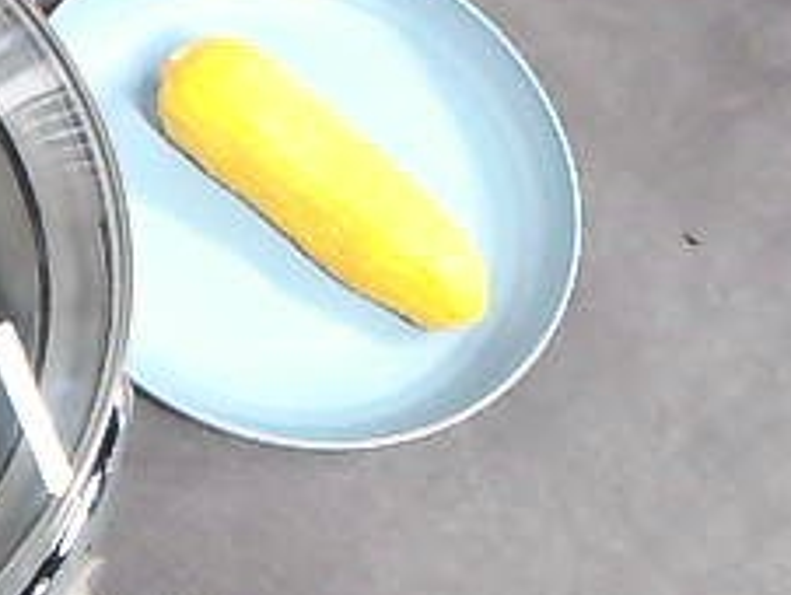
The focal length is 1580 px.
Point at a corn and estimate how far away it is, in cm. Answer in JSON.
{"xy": [236, 110], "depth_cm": 52.3}
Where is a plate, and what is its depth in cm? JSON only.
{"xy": [253, 341], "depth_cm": 52.6}
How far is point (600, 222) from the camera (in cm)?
57.6
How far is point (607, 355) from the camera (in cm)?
55.5
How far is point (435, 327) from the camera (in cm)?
53.0
